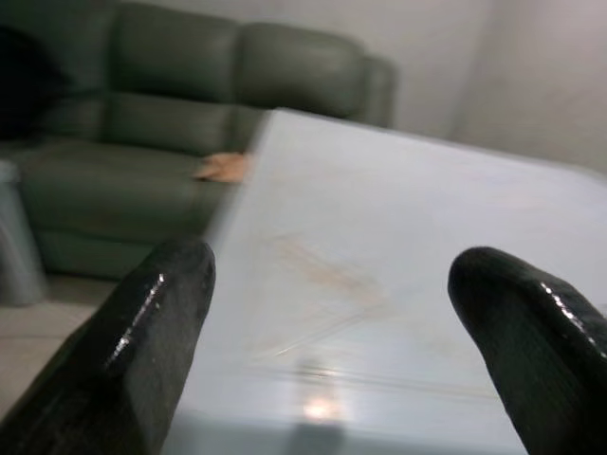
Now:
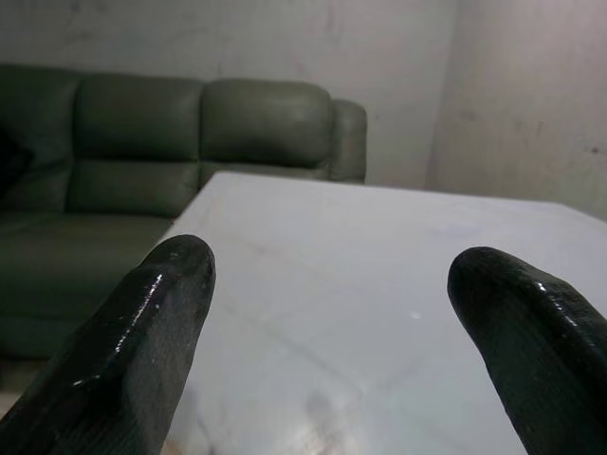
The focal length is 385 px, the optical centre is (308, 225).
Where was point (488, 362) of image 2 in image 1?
on the gripper
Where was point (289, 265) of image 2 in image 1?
[367, 188]
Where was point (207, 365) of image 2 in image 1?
[335, 242]
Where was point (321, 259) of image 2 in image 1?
[391, 186]
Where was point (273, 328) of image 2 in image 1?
[373, 226]
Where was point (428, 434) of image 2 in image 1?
hidden
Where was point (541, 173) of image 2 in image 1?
[563, 144]
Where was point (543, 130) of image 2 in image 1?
[572, 102]
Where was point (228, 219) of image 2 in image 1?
[298, 149]
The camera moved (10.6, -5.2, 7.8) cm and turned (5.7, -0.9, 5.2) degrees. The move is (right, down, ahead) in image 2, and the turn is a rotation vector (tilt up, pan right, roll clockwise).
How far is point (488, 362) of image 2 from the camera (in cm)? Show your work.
Same point in image 1: it moves with the camera, so can't triangulate
Depth ≈ 8.6 cm
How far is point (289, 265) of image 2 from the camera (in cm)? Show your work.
Same point in image 1: (367, 188)
Lens distortion: small
With the camera's turn undone = (367, 188) rotated by (-5.7, 0.9, -5.2) degrees = (371, 221)
Shift in x = 371 − 289 = 82 px
Pixels from centre = 371 − 308 = 63 px
Depth = (focal length × move right − pixels from centre × move ahead) / shift = (385 × 10.6 − 63 × 7.8) / 82 = (4081 − 491.4) / 82 = 3589.6 / 82 = 43.8 cm
